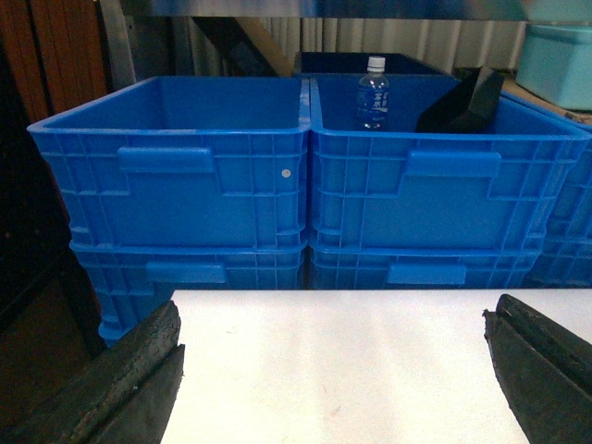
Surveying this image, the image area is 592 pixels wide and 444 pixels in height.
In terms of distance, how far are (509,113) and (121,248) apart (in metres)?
0.60

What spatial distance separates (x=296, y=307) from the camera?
0.47m

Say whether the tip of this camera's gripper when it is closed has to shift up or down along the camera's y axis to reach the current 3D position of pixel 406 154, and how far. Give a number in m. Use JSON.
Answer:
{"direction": "up", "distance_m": 0.108}

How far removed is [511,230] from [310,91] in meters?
0.38

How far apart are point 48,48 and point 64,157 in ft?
1.51

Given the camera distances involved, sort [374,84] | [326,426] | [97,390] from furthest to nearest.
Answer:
[374,84] → [326,426] → [97,390]

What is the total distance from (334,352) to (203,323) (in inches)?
6.20

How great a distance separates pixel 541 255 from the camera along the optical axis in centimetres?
53.6

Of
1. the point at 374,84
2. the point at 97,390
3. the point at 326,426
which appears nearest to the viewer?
the point at 97,390

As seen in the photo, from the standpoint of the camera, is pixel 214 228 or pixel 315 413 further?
pixel 214 228

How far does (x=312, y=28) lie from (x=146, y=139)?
1.58 m

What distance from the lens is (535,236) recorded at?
477mm

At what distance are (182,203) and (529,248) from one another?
447 millimetres

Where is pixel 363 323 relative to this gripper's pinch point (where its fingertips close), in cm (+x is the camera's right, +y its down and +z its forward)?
(6.2, 8.8, 34.7)

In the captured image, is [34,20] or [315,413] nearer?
[315,413]

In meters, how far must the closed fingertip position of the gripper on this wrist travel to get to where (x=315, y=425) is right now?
0.28

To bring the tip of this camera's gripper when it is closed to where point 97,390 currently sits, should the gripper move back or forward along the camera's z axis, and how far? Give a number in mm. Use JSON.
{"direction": "back", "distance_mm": 32}

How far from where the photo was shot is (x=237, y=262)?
490 millimetres

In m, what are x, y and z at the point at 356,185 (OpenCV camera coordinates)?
(0.061, -0.054, 0.442)

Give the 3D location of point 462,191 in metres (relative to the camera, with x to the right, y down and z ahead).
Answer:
(0.189, -0.046, 0.445)

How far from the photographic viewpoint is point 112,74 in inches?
26.78

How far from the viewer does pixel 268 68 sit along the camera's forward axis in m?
1.19

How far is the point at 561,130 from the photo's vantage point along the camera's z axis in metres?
0.45

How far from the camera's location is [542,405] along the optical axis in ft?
0.28

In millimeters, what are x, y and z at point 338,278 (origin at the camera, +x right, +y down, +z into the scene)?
(46, 66, 512)

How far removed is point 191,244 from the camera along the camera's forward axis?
0.48 metres

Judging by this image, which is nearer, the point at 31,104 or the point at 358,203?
the point at 358,203
